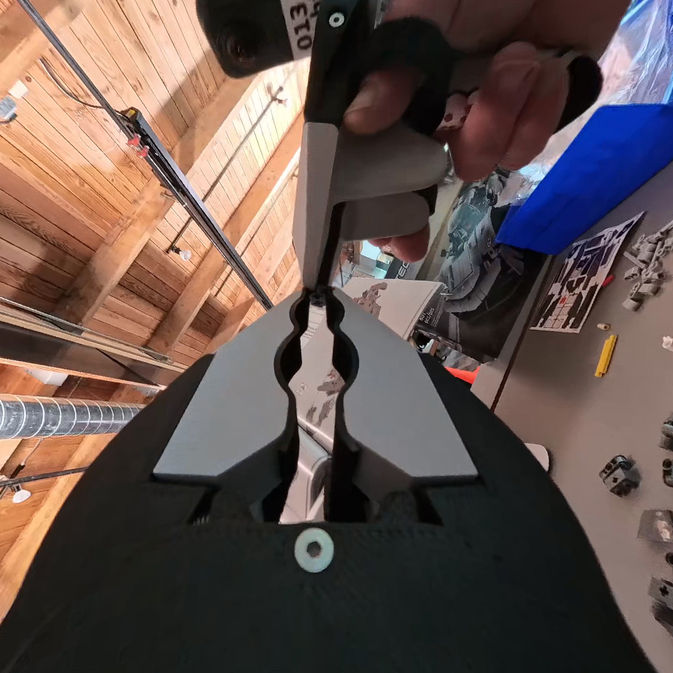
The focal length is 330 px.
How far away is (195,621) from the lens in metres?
0.043

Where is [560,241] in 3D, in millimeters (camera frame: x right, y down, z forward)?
(368, -160, 557)

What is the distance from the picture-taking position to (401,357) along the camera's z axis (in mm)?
95

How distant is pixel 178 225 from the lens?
3259 mm

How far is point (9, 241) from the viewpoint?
6.528 ft

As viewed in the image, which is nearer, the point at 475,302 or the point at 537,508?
the point at 537,508

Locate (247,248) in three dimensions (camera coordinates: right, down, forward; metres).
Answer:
(-1.335, -1.316, 4.678)

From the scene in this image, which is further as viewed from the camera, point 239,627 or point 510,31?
point 510,31

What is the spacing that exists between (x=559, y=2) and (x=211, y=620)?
0.746 feet

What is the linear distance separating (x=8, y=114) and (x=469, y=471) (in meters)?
2.526

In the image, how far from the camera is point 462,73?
0.149 m

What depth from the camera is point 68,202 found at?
220.6 cm

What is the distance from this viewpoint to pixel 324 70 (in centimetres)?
12.0

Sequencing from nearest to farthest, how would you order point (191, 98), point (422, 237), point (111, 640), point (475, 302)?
point (111, 640) < point (422, 237) < point (475, 302) < point (191, 98)

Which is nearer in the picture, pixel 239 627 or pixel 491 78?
pixel 239 627

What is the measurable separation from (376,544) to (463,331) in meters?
0.647

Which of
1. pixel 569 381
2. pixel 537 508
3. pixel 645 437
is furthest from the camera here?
pixel 569 381

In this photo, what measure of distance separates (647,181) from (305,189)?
49.7cm

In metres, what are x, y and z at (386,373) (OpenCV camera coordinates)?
(0.013, 0.009, 0.089)

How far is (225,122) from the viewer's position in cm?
285.2

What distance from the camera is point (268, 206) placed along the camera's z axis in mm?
4689

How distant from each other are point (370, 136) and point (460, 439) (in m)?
0.123

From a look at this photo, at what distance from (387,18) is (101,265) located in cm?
314.4
